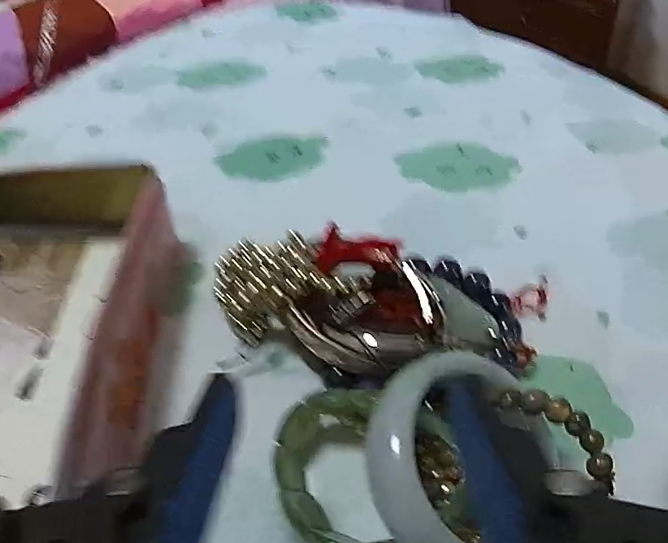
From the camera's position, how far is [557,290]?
21.4 cm

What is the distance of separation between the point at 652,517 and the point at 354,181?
0.231m

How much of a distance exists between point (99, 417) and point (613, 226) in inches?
10.03

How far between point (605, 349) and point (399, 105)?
0.209m

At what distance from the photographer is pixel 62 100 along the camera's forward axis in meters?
0.352

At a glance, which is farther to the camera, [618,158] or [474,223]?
[618,158]

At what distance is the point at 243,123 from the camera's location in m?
0.315

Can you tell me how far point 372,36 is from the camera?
0.393 meters

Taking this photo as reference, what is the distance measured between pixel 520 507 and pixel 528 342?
0.448ft

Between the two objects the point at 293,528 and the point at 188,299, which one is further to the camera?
the point at 188,299

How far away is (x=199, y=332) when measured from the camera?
0.684 ft

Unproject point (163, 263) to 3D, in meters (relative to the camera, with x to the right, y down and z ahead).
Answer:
(-0.076, -0.003, 0.216)

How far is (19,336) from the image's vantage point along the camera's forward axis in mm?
201

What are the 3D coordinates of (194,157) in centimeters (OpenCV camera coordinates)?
(-8.6, -7.0, 29.4)

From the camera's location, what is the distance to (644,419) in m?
0.166

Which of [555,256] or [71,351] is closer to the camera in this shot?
[71,351]

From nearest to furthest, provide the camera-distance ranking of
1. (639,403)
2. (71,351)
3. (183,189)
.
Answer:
1. (639,403)
2. (71,351)
3. (183,189)

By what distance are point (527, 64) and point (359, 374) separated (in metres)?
0.308

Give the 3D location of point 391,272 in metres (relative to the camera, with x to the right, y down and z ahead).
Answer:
(0.022, 0.001, 0.193)

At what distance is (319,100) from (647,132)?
0.233m

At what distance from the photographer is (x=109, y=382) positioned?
0.154 metres

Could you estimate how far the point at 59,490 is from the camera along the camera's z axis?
0.113 m

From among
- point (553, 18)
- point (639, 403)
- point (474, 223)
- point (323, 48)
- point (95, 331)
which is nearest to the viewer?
point (95, 331)
